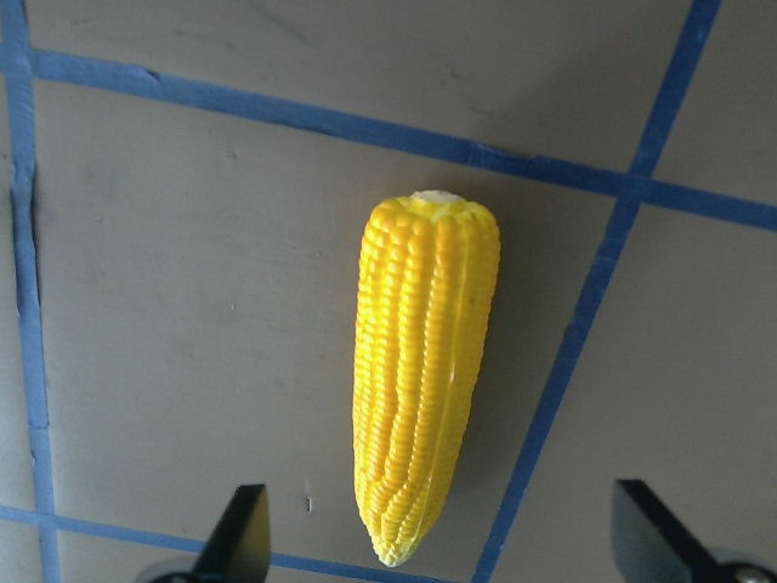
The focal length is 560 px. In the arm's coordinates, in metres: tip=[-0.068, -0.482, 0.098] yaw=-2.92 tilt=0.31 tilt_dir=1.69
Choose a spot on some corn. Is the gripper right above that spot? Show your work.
Corn: pixel (430, 243)
Where the gripper would land: (429, 392)
Error right in the picture ≈ -0.001 m
Error up in the picture ≈ 0.057 m
Picture right, in the arm's axes = (cos(yaw), sin(yaw)) = (cos(-2.92), sin(-2.92)) = (-0.976, -0.220)
Picture up, in the arm's axes = (-sin(yaw), cos(yaw)) = (0.220, -0.976)
Move = error right × picture right + error up × picture up = -0.001 × (-0.976, -0.220) + 0.057 × (0.220, -0.976) = (0.014, -0.055) m
Target = tip + move = (-0.068, -0.482) + (0.014, -0.055) = (-0.054, -0.537) m
Length of the move = √(0.014² + (-0.055)²) = 0.057 m
Lined up (within 0.02 m)? 0.057 ≥ 0.02, so no
